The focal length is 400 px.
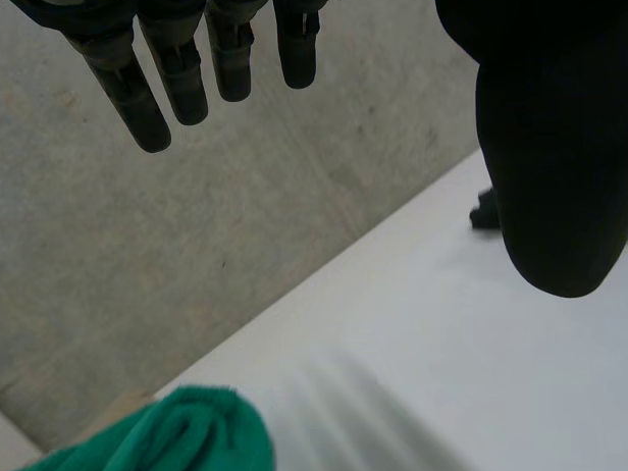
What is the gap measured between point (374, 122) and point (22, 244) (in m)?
0.56

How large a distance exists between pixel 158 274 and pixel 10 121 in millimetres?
277

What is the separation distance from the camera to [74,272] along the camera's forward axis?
1.842 feet

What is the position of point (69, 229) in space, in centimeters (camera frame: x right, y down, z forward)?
(-34.2, -0.8, 55.4)

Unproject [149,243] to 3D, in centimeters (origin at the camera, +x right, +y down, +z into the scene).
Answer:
(-24.3, 1.1, 58.8)

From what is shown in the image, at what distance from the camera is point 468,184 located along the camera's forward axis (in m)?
0.62

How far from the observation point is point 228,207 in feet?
2.03

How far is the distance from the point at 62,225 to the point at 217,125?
0.26m

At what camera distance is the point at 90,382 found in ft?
1.91

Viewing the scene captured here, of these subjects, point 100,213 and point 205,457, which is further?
point 100,213

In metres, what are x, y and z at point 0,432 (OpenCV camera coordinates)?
(-0.428, 0.270, 0.535)

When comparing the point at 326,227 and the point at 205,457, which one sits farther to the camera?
the point at 326,227

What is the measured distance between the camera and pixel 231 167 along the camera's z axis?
61.3 centimetres

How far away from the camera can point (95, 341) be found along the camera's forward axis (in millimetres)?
577

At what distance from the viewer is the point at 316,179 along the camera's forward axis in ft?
2.16

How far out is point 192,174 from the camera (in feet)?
1.96

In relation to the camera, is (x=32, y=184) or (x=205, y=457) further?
(x=32, y=184)

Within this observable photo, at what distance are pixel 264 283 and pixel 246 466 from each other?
388 millimetres

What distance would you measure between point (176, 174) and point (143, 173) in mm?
46

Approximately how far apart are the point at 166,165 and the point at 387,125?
0.37 meters

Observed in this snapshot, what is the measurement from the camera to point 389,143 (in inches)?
27.25
